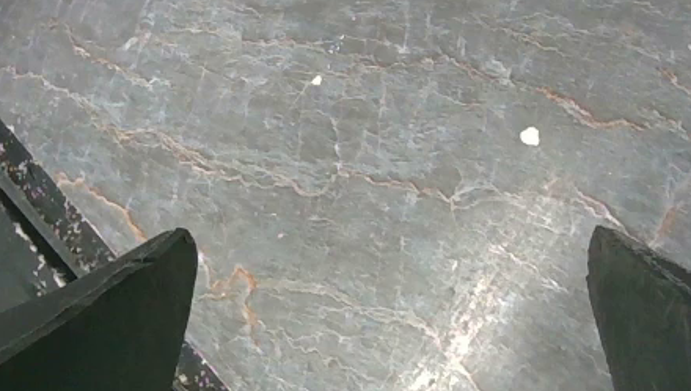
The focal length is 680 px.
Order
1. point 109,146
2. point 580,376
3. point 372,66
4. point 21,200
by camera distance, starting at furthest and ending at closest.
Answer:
point 21,200 > point 109,146 > point 372,66 > point 580,376

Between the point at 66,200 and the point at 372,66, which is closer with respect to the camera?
the point at 372,66

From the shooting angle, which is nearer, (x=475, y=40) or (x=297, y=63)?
(x=475, y=40)

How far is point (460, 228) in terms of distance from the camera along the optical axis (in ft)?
0.79

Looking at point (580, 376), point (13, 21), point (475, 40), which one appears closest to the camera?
point (580, 376)

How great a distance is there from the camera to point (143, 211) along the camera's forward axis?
0.33 m

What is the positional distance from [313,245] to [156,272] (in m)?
0.14

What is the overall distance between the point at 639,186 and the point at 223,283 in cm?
17.3

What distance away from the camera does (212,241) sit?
30.3 centimetres

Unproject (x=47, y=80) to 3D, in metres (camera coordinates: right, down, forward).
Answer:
(-0.167, -0.065, 0.393)

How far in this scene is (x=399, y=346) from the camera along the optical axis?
0.24m

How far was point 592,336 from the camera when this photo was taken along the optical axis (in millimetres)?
208

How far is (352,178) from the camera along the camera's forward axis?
268 millimetres

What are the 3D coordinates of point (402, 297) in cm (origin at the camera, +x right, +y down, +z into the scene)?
(2.1, 3.7, 24.7)

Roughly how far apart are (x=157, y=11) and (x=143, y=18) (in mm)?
11

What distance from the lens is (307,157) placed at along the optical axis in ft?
0.93

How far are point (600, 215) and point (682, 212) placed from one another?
0.081 ft

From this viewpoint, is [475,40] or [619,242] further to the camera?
[475,40]

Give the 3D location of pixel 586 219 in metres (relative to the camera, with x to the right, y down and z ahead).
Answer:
(0.079, 0.008, 0.216)

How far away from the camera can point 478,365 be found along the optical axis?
227 mm

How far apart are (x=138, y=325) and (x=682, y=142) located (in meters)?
0.17

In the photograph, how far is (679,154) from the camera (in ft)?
0.67

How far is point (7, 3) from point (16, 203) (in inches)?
5.22
